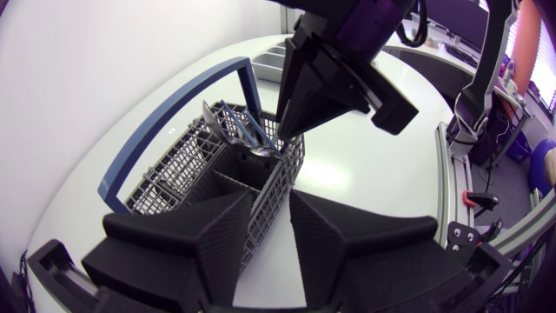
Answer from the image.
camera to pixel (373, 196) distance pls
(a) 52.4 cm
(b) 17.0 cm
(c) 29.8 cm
c
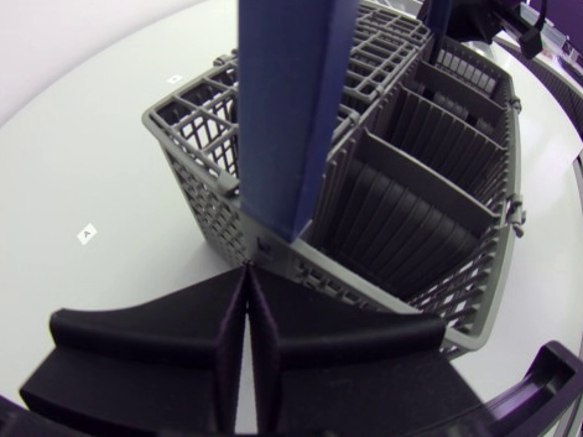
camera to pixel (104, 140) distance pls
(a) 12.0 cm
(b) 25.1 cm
b
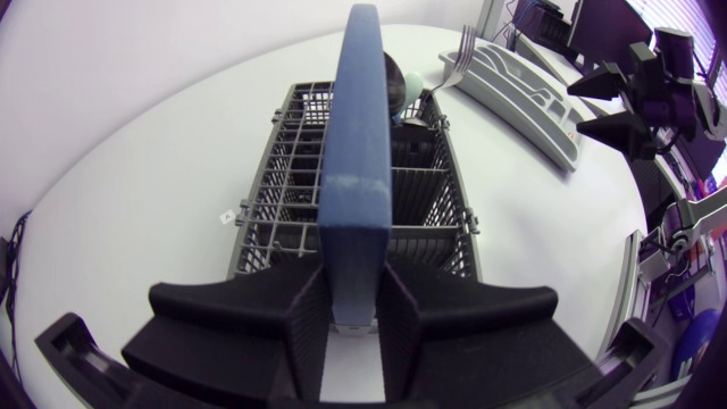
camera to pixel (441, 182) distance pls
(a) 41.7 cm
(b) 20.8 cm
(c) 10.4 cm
b
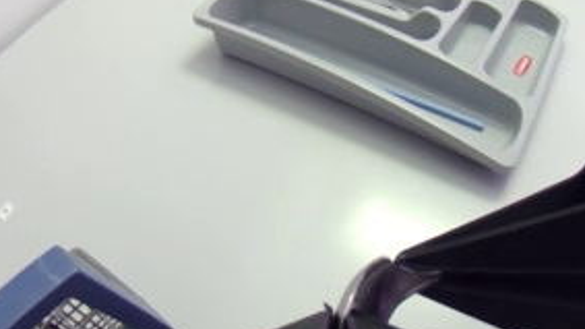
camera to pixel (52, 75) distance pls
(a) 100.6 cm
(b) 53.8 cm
b
